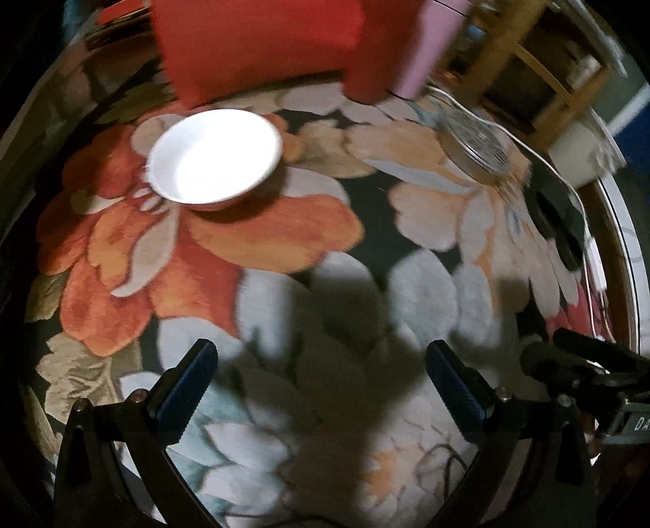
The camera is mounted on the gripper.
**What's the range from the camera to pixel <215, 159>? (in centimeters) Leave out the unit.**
20.0

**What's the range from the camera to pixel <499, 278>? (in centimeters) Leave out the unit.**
24.8

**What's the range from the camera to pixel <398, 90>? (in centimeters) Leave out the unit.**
31.6

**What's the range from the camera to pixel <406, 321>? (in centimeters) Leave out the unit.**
20.8

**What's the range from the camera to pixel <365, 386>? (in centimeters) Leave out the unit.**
18.4

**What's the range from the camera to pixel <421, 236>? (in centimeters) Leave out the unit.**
23.9

